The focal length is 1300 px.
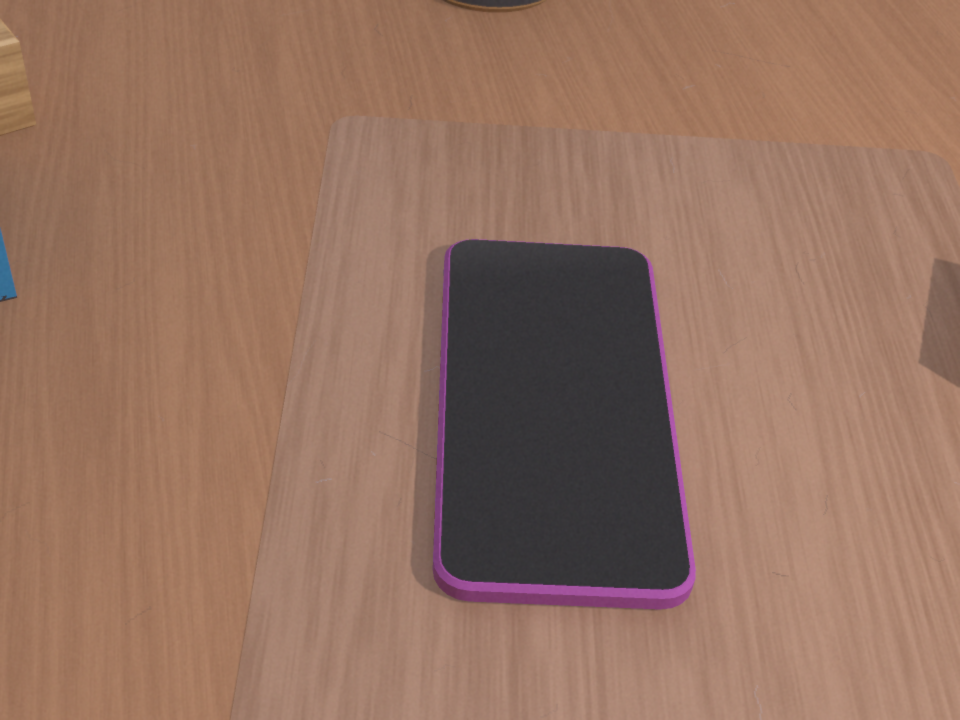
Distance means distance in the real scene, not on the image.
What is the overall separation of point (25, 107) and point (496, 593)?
284 millimetres

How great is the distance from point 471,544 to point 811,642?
0.323 feet

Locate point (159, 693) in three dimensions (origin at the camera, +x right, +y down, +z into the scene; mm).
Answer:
(-83, 87, 338)

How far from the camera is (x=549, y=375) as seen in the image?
1.380ft

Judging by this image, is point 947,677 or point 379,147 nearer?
point 947,677

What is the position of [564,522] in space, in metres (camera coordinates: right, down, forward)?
(0.024, 0.047, 0.377)

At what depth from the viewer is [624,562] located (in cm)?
36.8

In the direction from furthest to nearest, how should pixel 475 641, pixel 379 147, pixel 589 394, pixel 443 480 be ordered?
1. pixel 379 147
2. pixel 589 394
3. pixel 443 480
4. pixel 475 641

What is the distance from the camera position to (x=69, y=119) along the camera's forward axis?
0.52 metres

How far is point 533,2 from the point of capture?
60.2cm

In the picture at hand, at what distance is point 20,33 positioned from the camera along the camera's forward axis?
564mm

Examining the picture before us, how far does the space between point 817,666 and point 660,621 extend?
0.04 metres

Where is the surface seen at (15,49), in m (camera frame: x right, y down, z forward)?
(-0.175, -0.117, 0.489)

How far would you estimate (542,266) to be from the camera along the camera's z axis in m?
0.46

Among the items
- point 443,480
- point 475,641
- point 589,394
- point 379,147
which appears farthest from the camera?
point 379,147

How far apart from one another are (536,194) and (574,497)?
15.9 cm

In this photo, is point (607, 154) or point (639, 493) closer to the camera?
point (639, 493)

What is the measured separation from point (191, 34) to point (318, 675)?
0.33 metres

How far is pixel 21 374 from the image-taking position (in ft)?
1.37

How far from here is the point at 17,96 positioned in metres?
0.50

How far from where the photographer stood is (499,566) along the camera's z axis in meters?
0.36

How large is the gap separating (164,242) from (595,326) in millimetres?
159
